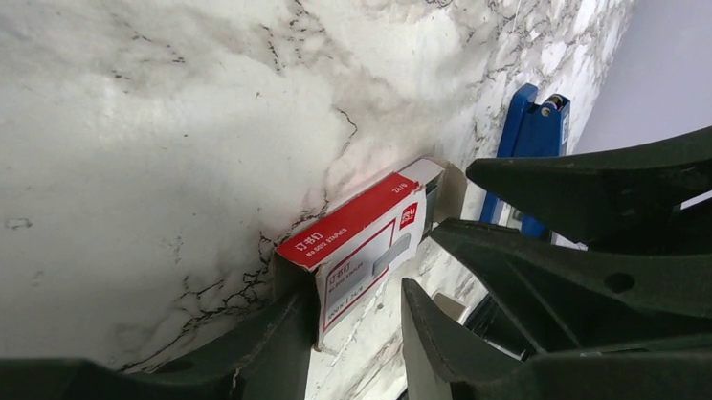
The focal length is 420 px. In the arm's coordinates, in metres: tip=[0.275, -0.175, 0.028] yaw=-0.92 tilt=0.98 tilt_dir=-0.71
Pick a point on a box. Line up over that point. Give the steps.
Box: at (360, 241)
Going straight down, the gripper lands at: (353, 284)
Error right in the picture ≈ 0.004 m
Error up in the picture ≈ 0.018 m
Picture right, in the arm's axes = (cos(yaw), sin(yaw)) = (cos(-0.92), sin(-0.92)) = (0.606, -0.796)
Picture up, in the arm's axes = (-sin(yaw), cos(yaw)) = (0.796, 0.606)
Move = error right * picture right + error up * picture up = 0.004 * (0.606, -0.796) + 0.018 * (0.796, 0.606) = (0.017, 0.008) m
New position = tip + move = (0.275, -0.175) + (0.017, 0.008) = (0.292, -0.167) m
Distance to move = sqrt(0.017^2 + 0.008^2) = 0.019 m
Already lined up (within 0.02 m)? 0.019 < 0.02, so yes
